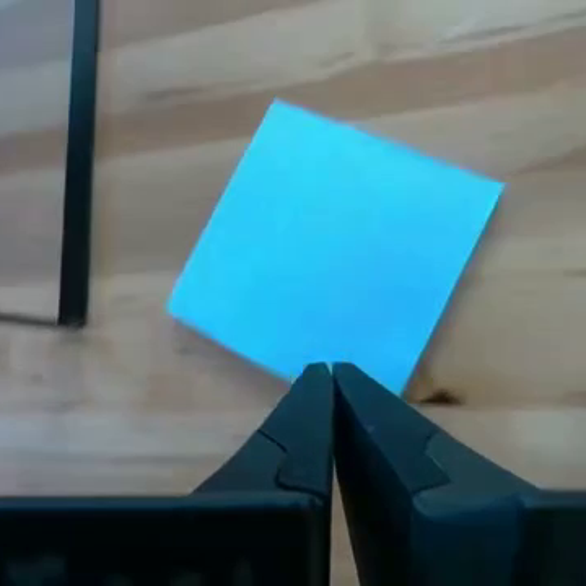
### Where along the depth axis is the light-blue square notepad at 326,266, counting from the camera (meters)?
0.160

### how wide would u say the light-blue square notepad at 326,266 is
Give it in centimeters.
7.7

